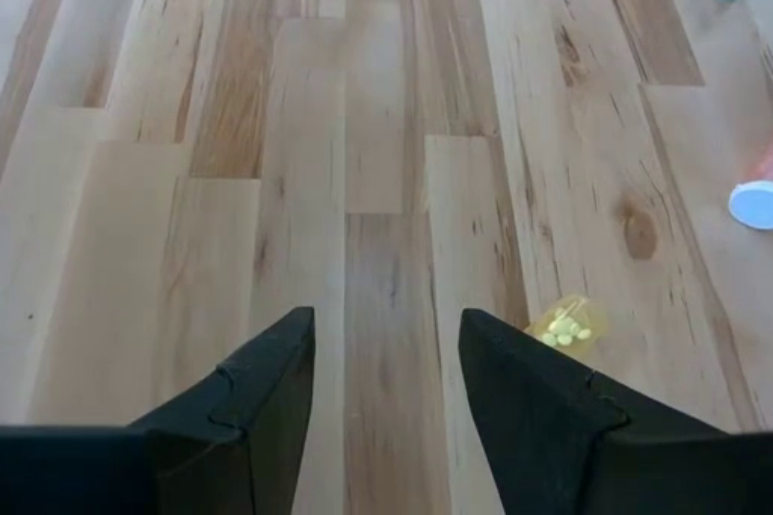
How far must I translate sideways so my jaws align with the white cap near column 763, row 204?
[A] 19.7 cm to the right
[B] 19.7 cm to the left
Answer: A
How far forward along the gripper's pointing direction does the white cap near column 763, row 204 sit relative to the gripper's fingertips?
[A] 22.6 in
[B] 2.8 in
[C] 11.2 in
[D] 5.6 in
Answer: D
